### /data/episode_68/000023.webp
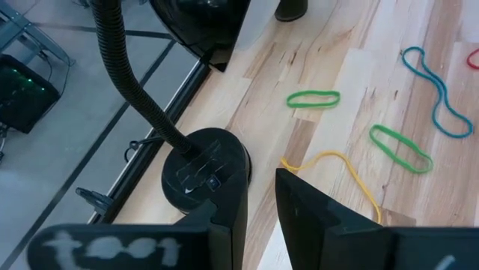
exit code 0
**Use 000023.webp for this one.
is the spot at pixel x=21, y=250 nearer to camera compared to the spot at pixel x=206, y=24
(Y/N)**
N

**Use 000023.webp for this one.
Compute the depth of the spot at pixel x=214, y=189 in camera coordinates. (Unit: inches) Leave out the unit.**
11.8

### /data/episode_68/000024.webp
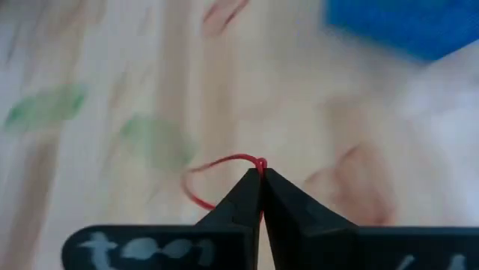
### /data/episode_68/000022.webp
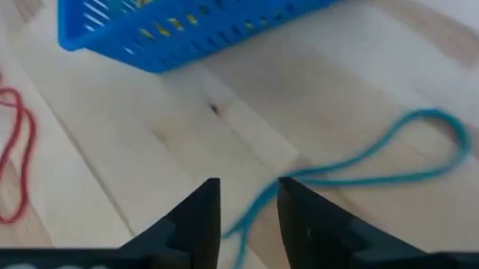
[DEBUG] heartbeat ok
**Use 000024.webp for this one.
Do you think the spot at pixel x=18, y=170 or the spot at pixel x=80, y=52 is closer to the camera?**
spot at pixel x=18, y=170

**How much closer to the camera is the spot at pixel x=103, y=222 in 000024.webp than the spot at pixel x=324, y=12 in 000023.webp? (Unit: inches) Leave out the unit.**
9.3

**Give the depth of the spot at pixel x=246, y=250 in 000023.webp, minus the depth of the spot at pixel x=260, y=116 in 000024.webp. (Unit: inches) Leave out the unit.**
1.6

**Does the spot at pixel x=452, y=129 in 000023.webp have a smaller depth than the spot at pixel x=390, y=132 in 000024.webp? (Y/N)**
N

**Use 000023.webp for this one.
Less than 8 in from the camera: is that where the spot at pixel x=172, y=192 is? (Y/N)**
N

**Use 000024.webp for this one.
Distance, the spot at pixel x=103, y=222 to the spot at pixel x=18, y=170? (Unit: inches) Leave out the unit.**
4.0

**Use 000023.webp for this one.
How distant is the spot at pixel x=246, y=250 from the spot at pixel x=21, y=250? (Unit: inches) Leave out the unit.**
74.4

